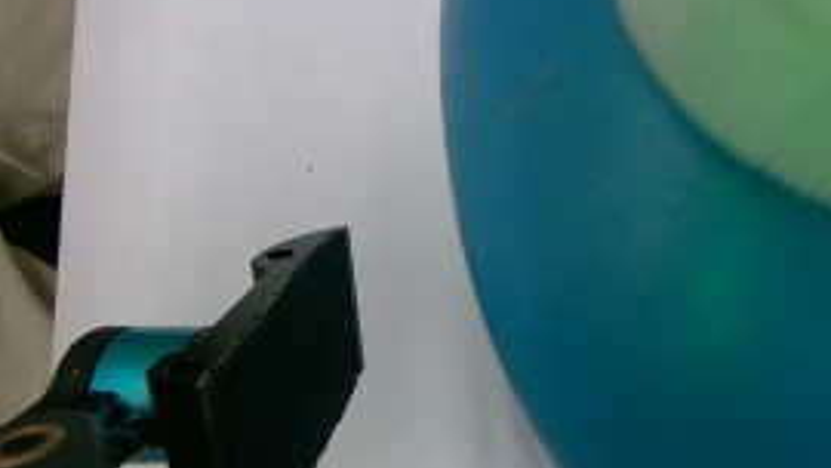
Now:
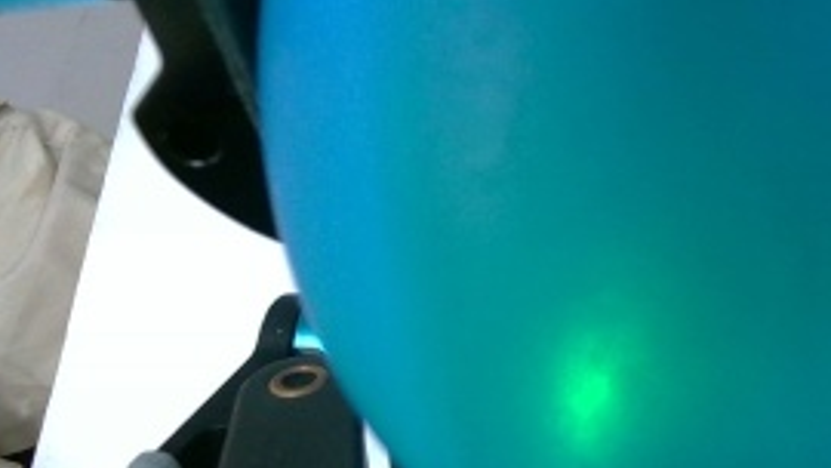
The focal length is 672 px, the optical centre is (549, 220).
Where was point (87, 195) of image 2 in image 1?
out of view
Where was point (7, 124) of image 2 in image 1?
out of view
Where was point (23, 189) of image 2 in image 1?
out of view
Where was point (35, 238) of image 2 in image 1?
out of view
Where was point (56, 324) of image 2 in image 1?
[54, 37]
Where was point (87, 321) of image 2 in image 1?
out of view
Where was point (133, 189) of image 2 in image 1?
out of view
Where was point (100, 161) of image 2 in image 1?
out of view
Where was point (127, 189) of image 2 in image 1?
out of view
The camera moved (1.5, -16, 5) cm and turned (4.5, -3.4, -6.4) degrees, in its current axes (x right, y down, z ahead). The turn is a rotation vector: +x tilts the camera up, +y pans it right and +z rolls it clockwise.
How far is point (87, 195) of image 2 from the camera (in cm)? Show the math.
Match in image 1: out of view, so can't triangulate
Depth by eye ≈ 35.8 cm
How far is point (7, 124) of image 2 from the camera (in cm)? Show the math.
Match in image 1: out of view, so can't triangulate
Depth by eye ≈ 38.4 cm
